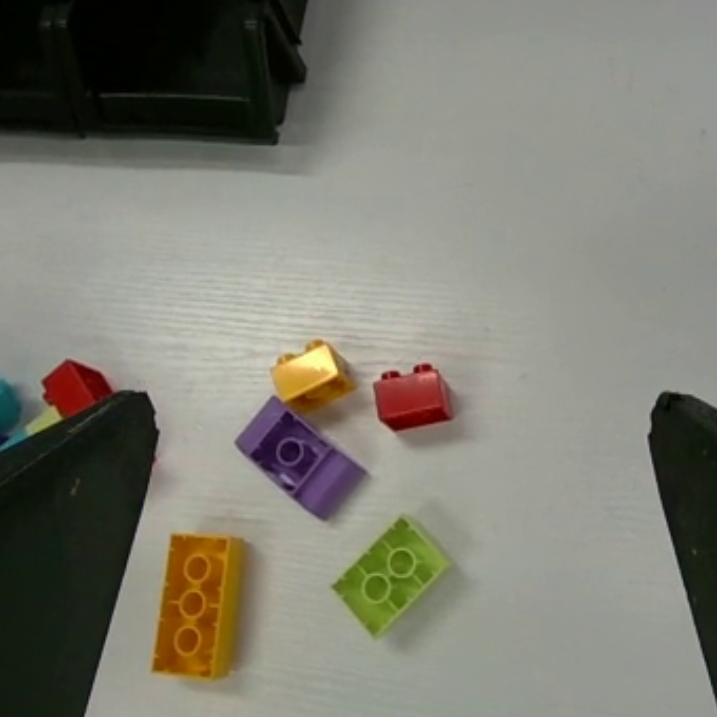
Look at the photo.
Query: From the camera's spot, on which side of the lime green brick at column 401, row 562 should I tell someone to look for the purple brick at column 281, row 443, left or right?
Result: left
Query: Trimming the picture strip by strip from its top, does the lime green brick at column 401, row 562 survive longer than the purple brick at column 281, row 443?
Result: yes
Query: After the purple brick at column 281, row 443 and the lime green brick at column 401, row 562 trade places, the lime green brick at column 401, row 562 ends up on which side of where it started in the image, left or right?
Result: left
